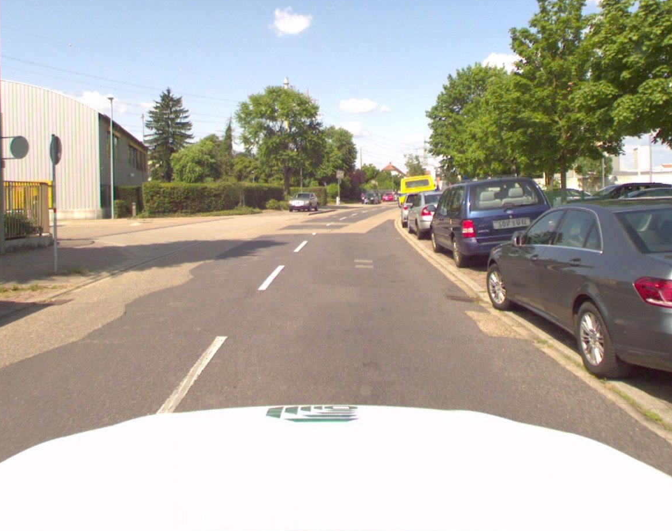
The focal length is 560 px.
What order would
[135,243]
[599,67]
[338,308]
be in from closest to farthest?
[338,308], [599,67], [135,243]

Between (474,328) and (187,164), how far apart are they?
71960 millimetres

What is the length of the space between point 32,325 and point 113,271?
499 centimetres

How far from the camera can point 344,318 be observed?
6.79 metres

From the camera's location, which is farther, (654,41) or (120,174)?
(120,174)

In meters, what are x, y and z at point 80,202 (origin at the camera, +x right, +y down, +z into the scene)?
(-17.38, -4.19, 36.93)

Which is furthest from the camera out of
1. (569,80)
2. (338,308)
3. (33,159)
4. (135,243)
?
(33,159)

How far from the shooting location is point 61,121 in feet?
118

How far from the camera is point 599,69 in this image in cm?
1374

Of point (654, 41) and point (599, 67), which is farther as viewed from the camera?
point (599, 67)

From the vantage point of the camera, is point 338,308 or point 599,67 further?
point 599,67

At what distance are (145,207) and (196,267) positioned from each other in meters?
29.8

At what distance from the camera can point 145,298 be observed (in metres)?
8.31

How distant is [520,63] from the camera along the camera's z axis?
2018 centimetres

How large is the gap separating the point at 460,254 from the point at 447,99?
39911 millimetres

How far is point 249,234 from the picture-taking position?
20041 mm

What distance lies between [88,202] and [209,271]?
30.2 metres

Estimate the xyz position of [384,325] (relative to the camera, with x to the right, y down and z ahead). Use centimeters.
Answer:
(54, 66, 663)

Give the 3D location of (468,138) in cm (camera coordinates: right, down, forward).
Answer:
(825, -789, 3512)

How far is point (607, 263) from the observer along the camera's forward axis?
15.4 ft

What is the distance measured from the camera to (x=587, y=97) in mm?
13338

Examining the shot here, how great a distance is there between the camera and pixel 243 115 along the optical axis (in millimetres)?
54151

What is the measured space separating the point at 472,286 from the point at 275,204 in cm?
4009
